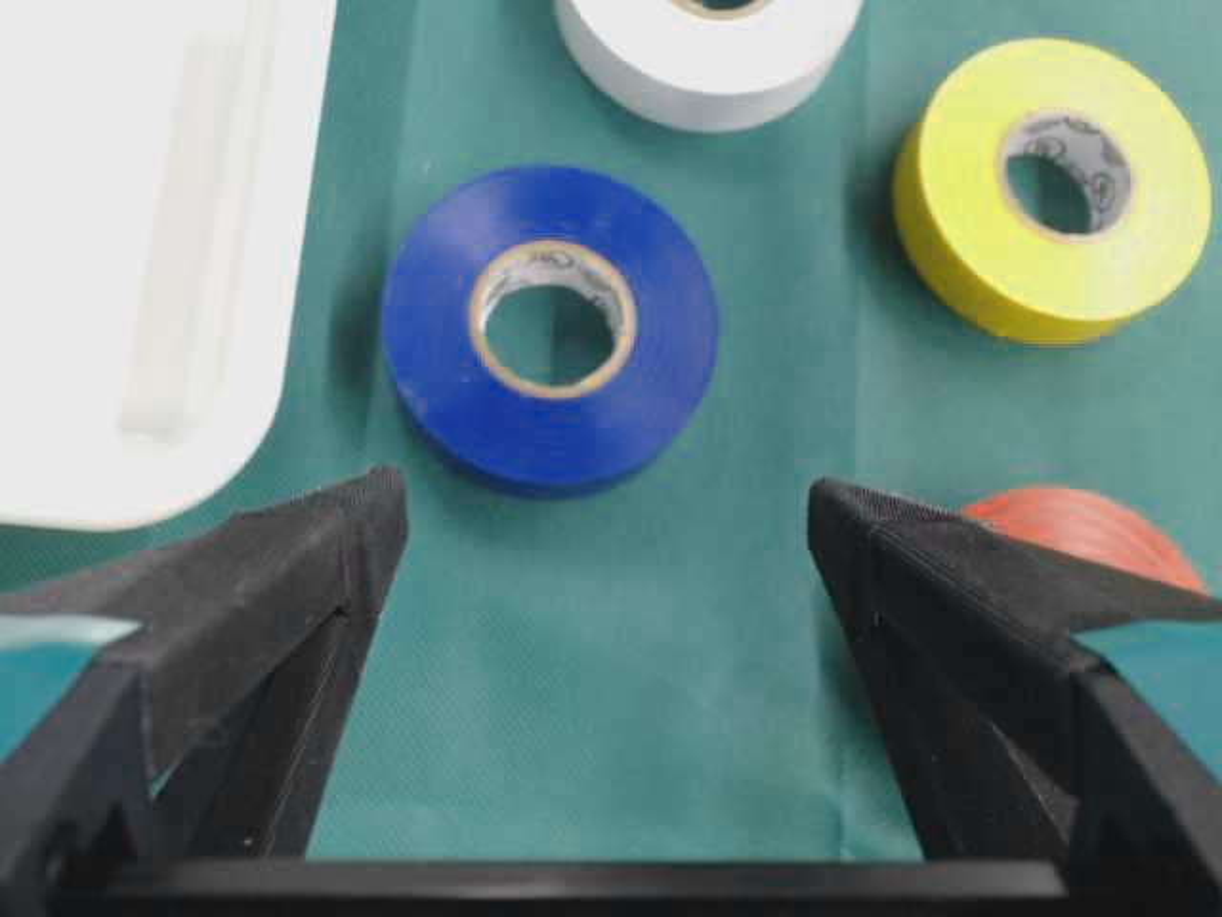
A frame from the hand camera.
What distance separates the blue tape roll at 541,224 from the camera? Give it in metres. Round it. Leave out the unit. 0.27
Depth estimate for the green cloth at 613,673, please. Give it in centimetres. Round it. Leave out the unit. 27
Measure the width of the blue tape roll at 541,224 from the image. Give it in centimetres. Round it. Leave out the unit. 7
